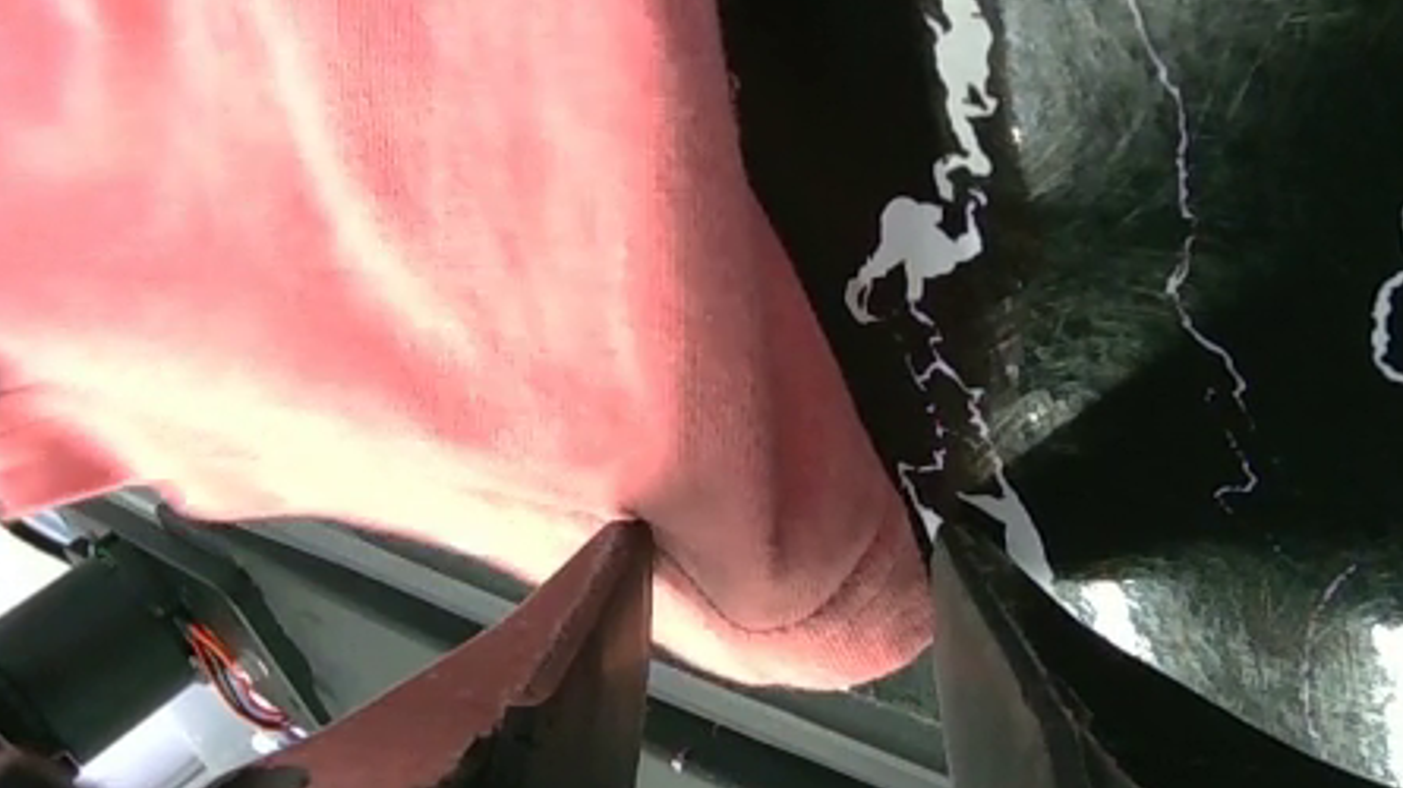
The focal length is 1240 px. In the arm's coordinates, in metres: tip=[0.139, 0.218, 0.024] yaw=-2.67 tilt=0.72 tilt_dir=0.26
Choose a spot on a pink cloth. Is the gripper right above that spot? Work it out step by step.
Pink cloth: pixel (310, 174)
Where the gripper would land: (789, 552)
Offset right in the image ≈ -0.056 m
Offset up in the image ≈ 0.040 m
Image right, in the arm's axes = (cos(yaw), sin(yaw)) = (cos(-2.67), sin(-2.67)) = (-0.891, -0.454)
Image up, in the arm's axes = (-sin(yaw), cos(yaw)) = (0.454, -0.891)
Move = offset right × image right + offset up × image up = -0.056 × (-0.891, -0.454) + 0.040 × (0.454, -0.891) = (0.068, -0.010) m
Goal = tip + move = (0.139, 0.218) + (0.068, -0.010) = (0.207, 0.208) m
Length of the move = √(0.068² + (-0.010)²) = 0.069 m
Lined up (within 0.02 m)? 0.069 ≥ 0.02, so no
